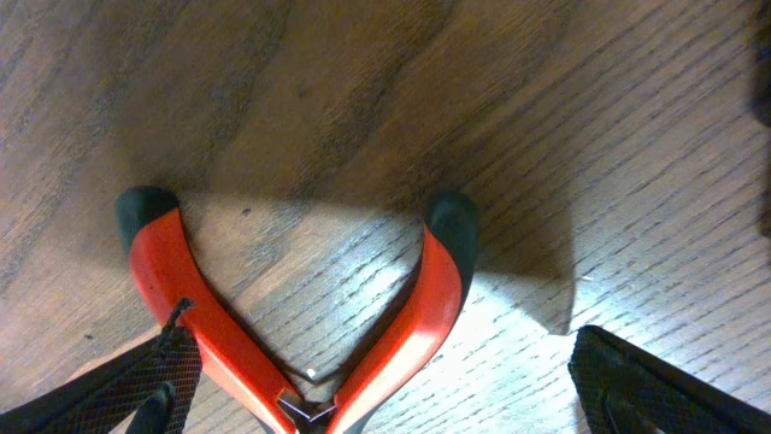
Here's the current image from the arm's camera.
Prompt: Does reaching the pliers mean moving the hand left or right?
Response: left

Prompt: Quick check: fingertips to the pliers, along the approach axis, how far in meters?
Response: 0.006

